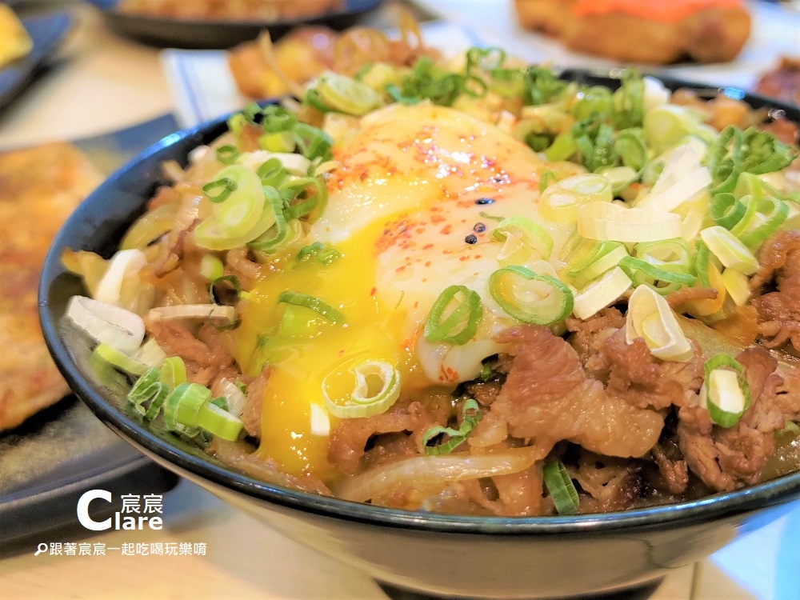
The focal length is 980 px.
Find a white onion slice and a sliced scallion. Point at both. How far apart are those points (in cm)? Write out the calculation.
White onion slice: at (436, 472), depth ~ 19.7 cm
Sliced scallion: at (530, 295), depth ~ 20.7 cm
Gap across the image ~ 4.1 cm
Depth gap = 20.7 - 19.7 = 1.0 cm
Distance = sqrt(gap across the image**2 + depth gap**2) = sqrt(4.1**2 + 1.0**2) = 4.2 cm
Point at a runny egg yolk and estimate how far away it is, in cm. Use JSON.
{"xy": [386, 272], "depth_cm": 22.4}
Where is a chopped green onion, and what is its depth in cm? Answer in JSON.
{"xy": [626, 223], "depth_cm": 22.2}
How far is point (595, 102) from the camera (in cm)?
29.7
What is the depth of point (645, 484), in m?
0.202
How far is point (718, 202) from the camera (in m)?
0.229
